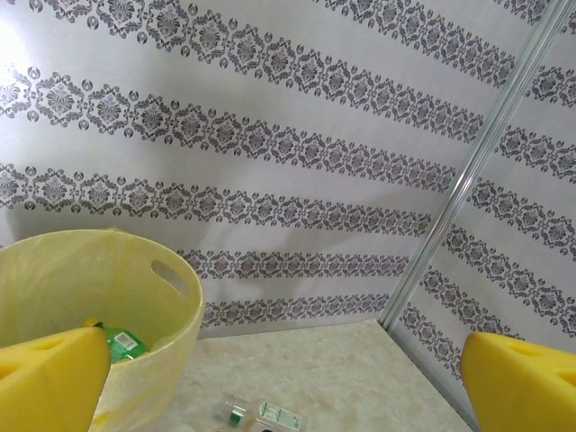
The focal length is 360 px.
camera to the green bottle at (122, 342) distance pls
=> It's roughly 51.6 cm from the lens.
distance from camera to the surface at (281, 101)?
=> About 61.2 cm from the camera.
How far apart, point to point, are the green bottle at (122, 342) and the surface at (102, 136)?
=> Looks like 30.5 cm.
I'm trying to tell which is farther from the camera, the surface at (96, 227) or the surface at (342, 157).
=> It's the surface at (342, 157).
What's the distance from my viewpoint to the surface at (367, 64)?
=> It's roughly 64.8 cm from the lens.
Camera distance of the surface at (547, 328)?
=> That's 73.4 cm.
